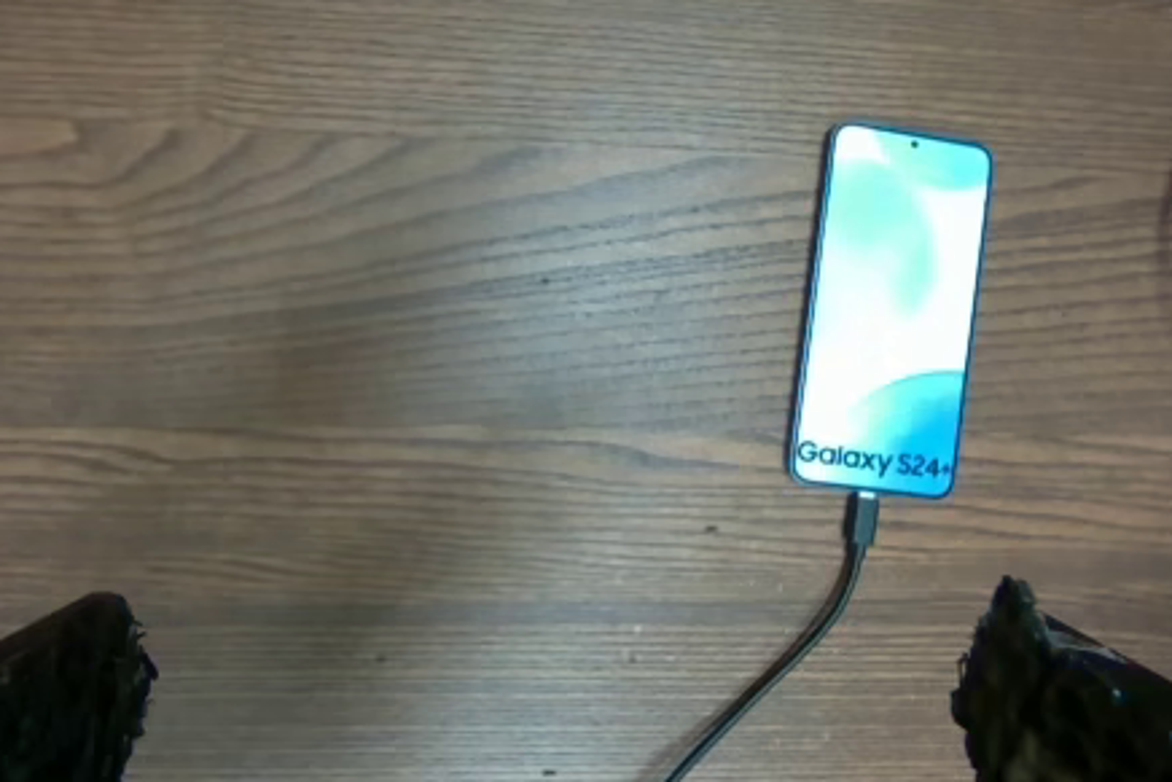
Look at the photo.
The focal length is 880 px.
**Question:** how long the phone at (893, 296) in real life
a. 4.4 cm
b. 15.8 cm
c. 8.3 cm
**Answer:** b.

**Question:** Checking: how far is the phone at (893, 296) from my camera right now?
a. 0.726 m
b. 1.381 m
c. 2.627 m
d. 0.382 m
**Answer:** d.

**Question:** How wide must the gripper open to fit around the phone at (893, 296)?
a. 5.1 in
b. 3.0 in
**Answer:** b.

